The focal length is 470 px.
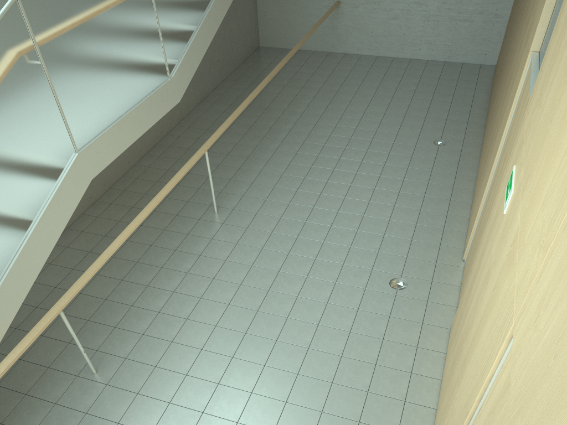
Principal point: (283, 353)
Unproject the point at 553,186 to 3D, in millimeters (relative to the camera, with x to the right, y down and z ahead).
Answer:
(989, -610, 1723)

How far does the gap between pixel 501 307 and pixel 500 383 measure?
1.37 ft

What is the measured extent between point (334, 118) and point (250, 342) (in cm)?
487

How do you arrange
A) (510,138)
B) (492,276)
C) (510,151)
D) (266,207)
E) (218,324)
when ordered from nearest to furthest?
(492,276), (510,151), (510,138), (218,324), (266,207)

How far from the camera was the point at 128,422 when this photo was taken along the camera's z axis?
13.1 ft

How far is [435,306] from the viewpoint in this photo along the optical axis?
4.76 metres

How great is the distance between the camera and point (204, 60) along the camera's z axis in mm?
7937

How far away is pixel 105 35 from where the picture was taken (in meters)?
3.68

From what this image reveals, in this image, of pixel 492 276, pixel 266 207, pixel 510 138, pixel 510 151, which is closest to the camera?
pixel 492 276

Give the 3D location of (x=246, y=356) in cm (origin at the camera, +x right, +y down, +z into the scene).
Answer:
(-35, 3, 443)

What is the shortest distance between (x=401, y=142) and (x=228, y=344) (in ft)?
14.8

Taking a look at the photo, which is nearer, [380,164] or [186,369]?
[186,369]

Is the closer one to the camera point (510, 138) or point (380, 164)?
point (510, 138)

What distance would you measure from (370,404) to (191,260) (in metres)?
2.69

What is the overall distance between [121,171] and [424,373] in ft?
16.6

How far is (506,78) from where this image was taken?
5.27m

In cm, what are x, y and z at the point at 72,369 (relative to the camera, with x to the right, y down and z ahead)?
(-198, 15, 441)

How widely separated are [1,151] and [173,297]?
2.16m

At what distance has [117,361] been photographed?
445cm

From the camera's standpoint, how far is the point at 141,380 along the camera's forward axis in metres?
4.29

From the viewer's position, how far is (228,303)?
4900mm

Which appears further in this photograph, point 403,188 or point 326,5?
point 326,5

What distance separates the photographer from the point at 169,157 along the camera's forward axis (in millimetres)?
6929
